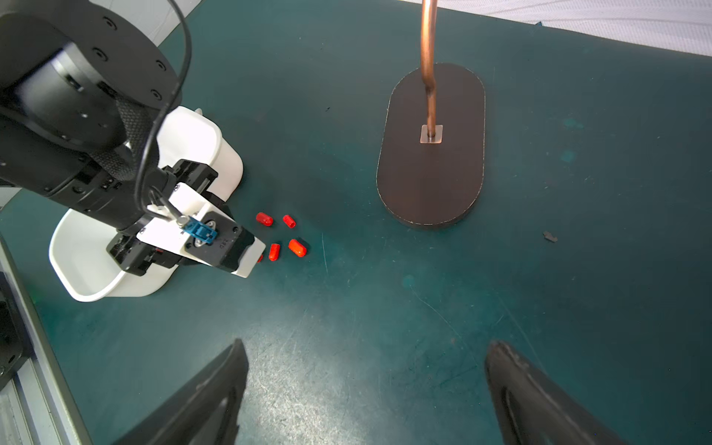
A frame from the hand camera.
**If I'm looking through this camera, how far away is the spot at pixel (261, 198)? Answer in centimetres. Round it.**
37 centimetres.

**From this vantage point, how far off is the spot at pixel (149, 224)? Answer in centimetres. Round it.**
20 centimetres.

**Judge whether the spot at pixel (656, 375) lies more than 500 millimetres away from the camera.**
No.

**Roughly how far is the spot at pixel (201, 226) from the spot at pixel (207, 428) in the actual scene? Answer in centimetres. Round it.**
15 centimetres.

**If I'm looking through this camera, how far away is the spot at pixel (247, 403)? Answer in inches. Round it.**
10 inches.

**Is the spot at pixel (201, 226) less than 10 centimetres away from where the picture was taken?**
No.

